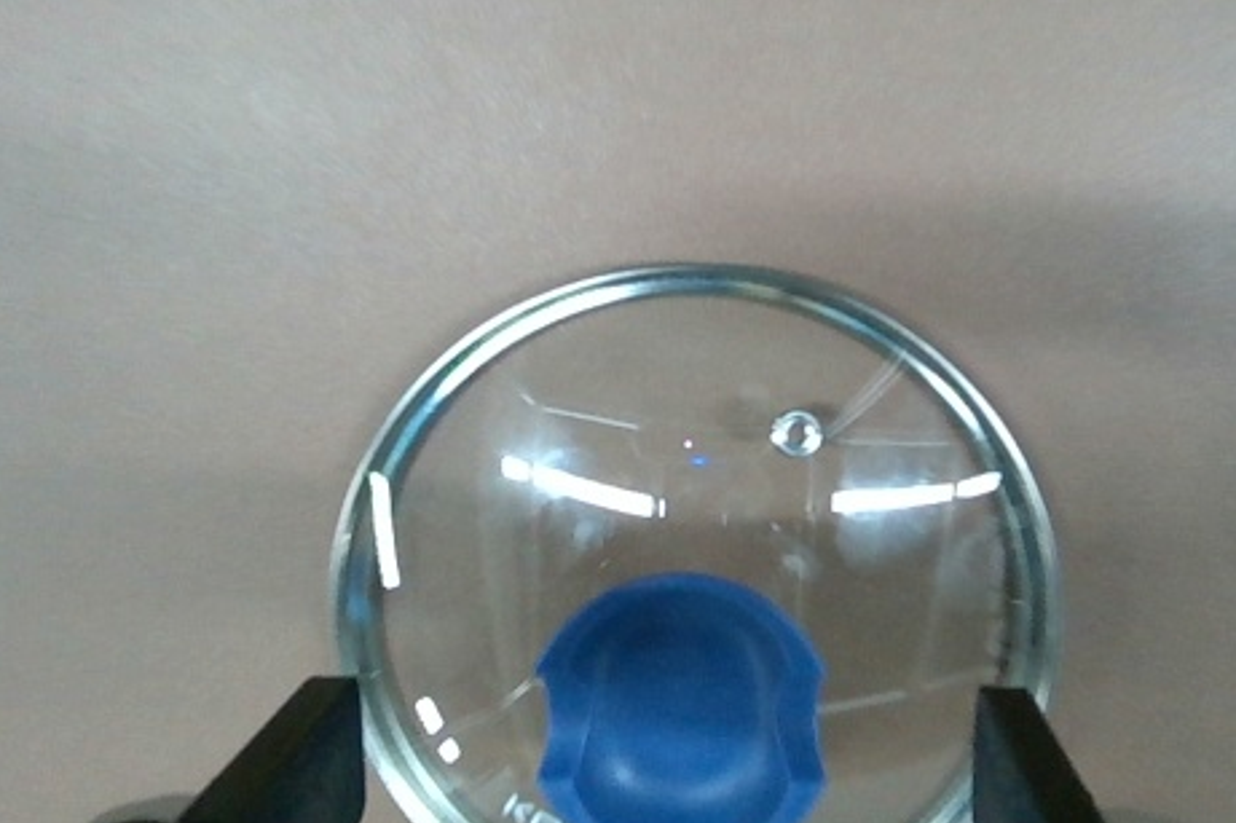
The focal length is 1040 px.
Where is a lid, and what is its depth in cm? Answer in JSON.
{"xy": [693, 548], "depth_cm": 25.5}
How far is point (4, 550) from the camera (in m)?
0.256
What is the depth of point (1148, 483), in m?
0.253
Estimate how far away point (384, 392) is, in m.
0.250
